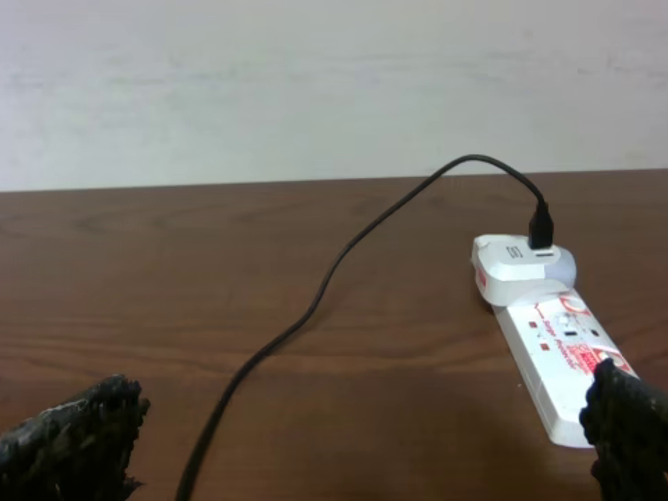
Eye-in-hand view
What's the distance from my viewpoint to the white adapter seen at (523, 260) in cm? Tell me briefly.
32.2 cm from the camera.
Where along the depth axis is pixel (498, 210), counting from the camera in cm? Tell me briefly.
Approximately 51.0 cm.
Checking: how far is pixel (560, 141) from my camera right now in cm? Tell me briefly.
Somewhere near 58.3 cm.
How far is pixel (235, 210) from me, looking through this camera in cm? Tell me briefly.
55.8 cm.
Estimate depth: pixel (530, 459). Use cm. Answer in a sentence.
The camera is 25.3 cm from pixel (530, 459).
Camera-to-pixel (529, 248) range in cm? Tell me briefly.
Around 33.4 cm.
Find the distance between pixel (530, 459) and the white adapter seen at (523, 260). Use cm. Answer in a sentence.
The distance is about 13.4 cm.
Give me the range from the camera to pixel (333, 96). Use cm. Answer in a sentence.
It's 56.3 cm away.
